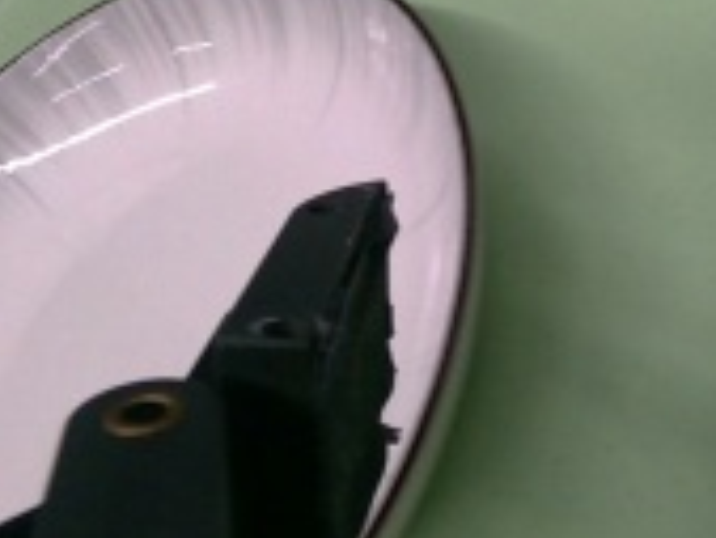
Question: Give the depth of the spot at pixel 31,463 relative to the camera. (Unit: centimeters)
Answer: Depth: 22 centimeters.

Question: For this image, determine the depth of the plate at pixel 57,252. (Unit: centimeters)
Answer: It's roughly 25 centimeters from the lens.

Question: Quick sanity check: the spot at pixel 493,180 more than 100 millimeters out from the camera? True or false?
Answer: true

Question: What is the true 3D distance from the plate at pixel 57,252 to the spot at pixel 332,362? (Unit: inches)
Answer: It's about 7 inches.

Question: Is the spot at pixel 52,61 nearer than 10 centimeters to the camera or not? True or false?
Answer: false

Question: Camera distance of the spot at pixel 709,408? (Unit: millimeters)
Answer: About 140 millimeters.

